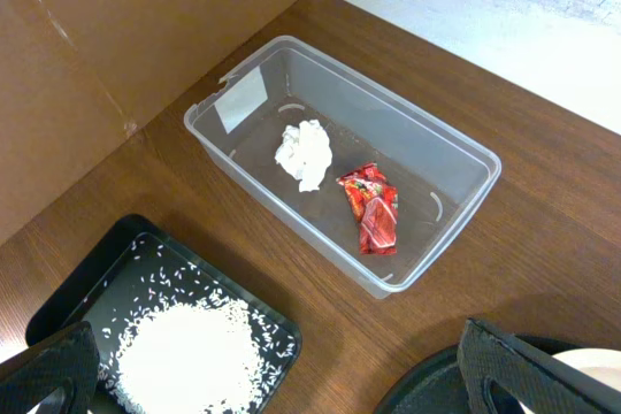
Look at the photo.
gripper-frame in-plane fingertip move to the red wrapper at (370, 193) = right 10 centimetres, then down 11 centimetres
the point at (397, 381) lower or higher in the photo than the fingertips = lower
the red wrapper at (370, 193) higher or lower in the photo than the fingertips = higher
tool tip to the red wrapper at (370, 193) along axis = 33 centimetres
